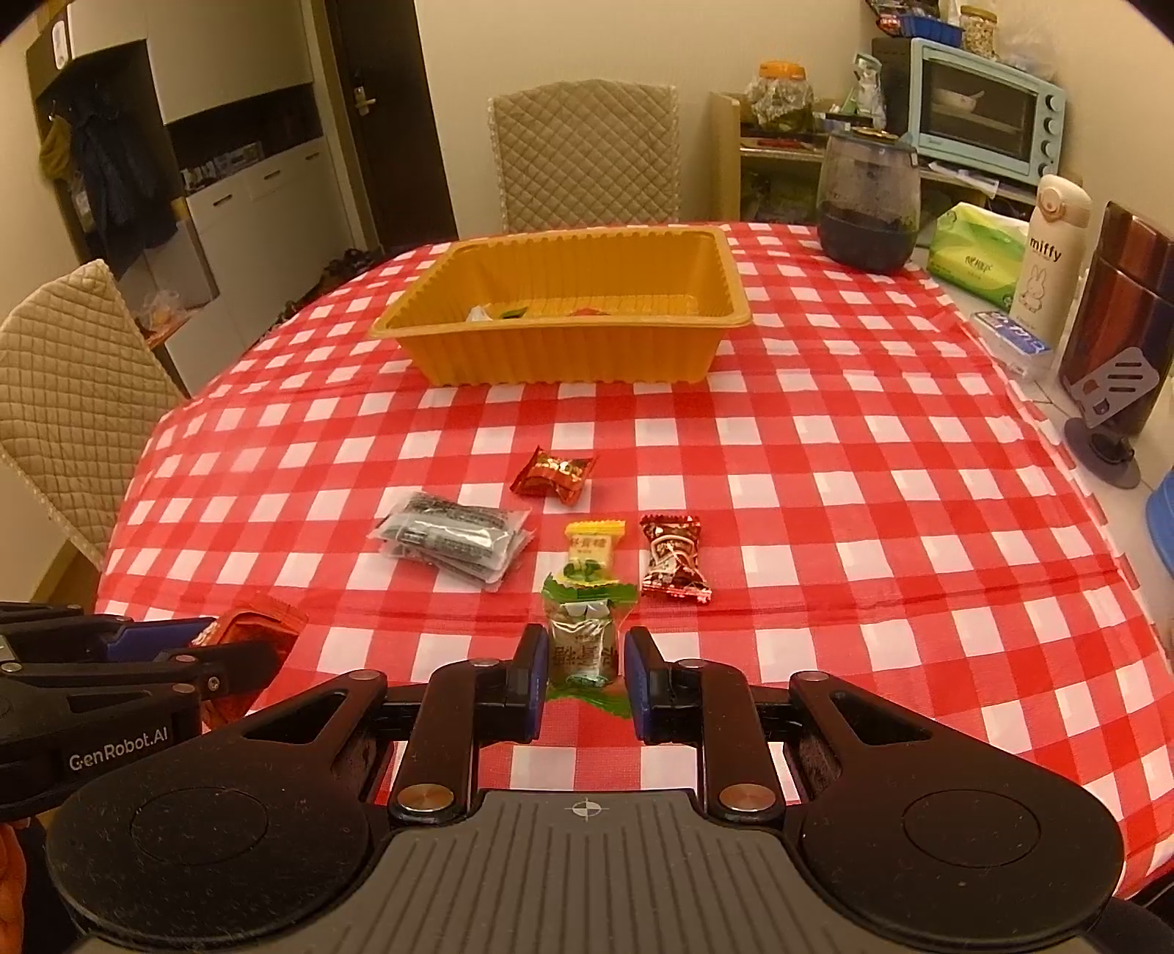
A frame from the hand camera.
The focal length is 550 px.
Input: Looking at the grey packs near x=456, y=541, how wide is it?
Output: 3.7 cm or so.
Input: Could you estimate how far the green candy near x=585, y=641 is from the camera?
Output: Depth: 13.9 cm.
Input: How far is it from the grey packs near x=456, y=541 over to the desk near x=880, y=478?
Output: 25.8 cm or so.
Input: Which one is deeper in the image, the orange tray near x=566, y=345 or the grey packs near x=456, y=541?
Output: It's the orange tray.
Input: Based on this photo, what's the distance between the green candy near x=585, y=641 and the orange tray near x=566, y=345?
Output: 27.5 cm or so.
